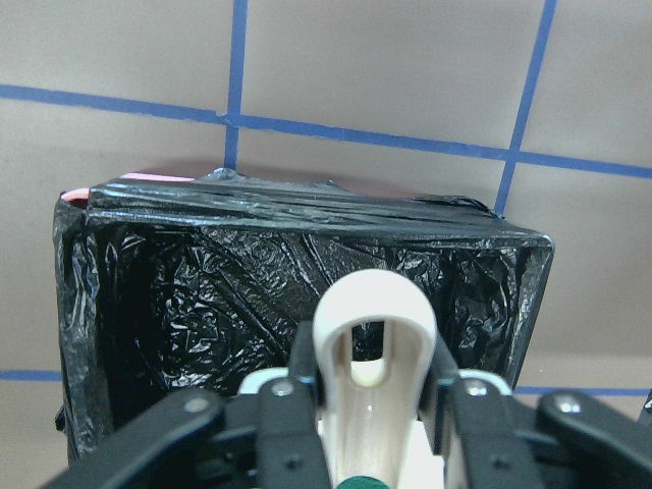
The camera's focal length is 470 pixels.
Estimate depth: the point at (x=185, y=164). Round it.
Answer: Around 0.36 m
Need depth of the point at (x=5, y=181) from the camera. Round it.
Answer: Around 0.35 m
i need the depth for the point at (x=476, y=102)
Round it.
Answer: Around 0.38 m
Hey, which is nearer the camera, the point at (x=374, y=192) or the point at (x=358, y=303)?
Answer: The point at (x=358, y=303)
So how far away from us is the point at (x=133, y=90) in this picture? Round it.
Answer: Around 0.34 m
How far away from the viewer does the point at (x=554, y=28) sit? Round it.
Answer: Around 0.37 m
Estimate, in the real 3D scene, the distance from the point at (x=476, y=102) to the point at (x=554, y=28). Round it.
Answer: Around 0.08 m
